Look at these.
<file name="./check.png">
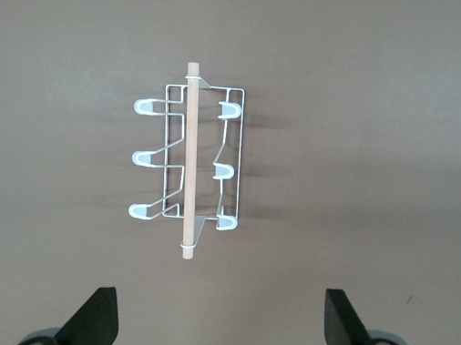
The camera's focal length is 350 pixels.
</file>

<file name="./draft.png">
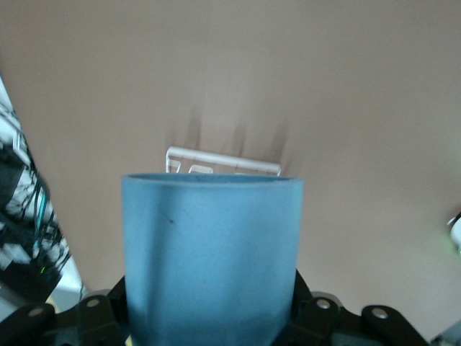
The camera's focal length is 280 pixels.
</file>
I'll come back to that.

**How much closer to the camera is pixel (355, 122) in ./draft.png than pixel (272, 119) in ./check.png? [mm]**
128mm

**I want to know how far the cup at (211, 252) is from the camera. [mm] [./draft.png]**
approx. 94mm

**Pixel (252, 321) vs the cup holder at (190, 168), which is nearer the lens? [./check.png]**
the cup holder at (190, 168)

